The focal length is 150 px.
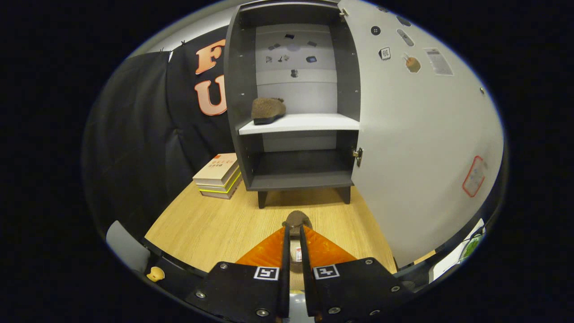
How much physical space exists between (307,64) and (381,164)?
1.761 feet

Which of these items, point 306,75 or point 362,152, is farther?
point 306,75

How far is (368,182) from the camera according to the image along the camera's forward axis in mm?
318

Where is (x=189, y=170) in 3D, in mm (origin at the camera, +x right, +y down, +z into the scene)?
(-725, 23, 874)

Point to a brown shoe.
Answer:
[297, 221]

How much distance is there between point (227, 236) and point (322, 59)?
83.1 cm

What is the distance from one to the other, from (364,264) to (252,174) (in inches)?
16.96

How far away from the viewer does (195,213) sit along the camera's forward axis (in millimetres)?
451

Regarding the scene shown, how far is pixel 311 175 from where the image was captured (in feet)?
1.510

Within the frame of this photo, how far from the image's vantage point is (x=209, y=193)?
21.24 inches

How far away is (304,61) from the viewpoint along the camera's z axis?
0.456 metres

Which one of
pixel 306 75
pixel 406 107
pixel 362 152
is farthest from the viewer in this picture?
pixel 306 75

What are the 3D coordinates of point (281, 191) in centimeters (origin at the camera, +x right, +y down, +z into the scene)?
(-3.5, 11.0, 57.1)

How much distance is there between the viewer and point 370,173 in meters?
0.308

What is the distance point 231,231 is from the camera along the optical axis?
0.388m

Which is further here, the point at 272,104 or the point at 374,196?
the point at 272,104

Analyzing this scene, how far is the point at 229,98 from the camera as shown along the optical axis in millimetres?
295

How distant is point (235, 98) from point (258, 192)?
34.1 cm
